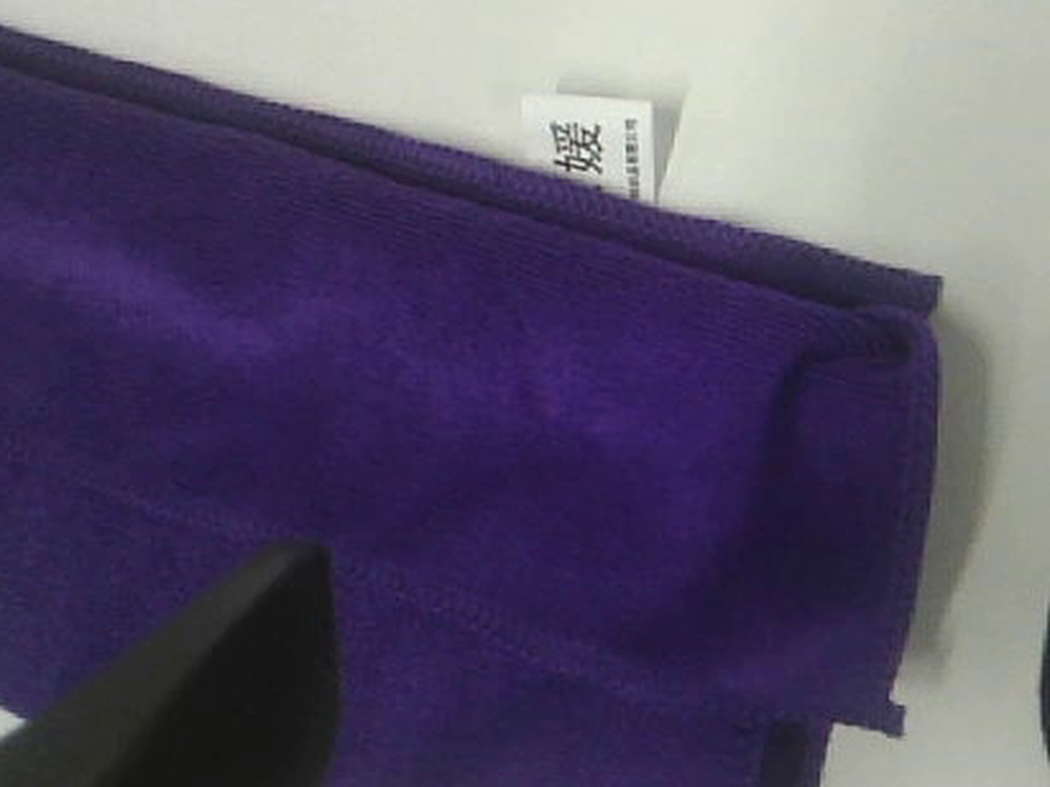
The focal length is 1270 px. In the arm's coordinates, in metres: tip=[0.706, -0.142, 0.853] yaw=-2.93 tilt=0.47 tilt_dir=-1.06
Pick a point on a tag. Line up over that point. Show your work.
Tag: at (601, 146)
Spot straight below the gripper: (751, 532)
Offset right in the image ≈ -0.029 m
Offset up in the image ≈ 0.068 m
Image right, in the arm's axes = (cos(yaw), sin(yaw)) = (cos(-2.93), sin(-2.93)) = (-0.978, -0.210)
Image up, in the arm's axes = (-sin(yaw), cos(yaw)) = (0.210, -0.978)
Move = offset right × image right + offset up × image up = -0.029 × (-0.978, -0.210) + 0.068 × (0.210, -0.978) = (0.043, -0.060) m
Goal = tip + move = (0.706, -0.142) + (0.043, -0.060) = (0.749, -0.202) m
Length of the move = √(0.043² + (-0.060)²) = 0.074 m
Lined up to begin with (within 0.02 m)? 0.074 ≥ 0.02, so no
